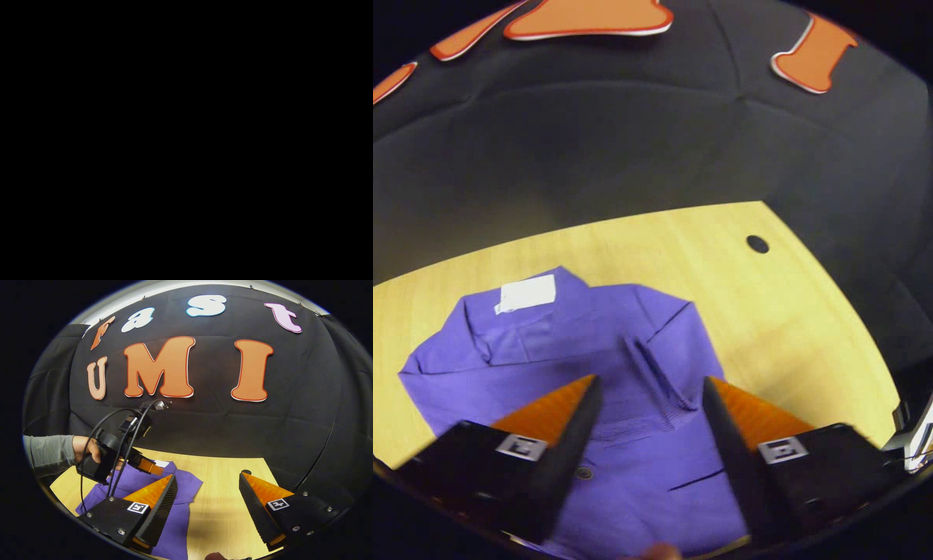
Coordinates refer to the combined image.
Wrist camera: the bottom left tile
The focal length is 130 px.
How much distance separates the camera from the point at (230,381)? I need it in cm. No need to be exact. 44
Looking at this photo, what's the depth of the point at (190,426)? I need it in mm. 598
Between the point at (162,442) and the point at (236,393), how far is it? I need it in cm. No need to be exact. 49
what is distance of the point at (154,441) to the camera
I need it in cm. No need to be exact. 71
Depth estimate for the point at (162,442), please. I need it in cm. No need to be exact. 70
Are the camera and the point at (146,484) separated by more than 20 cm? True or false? True.
